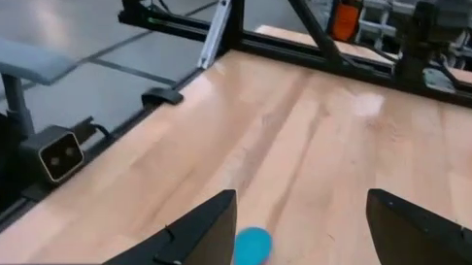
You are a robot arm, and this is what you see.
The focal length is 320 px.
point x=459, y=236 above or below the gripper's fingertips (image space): Below
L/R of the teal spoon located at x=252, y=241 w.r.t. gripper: Left
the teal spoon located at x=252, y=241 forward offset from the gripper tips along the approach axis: 6.1 in
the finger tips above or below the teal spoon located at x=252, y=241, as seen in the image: Above
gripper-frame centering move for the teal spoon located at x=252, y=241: Left: 1.1 in; down: 5.3 in
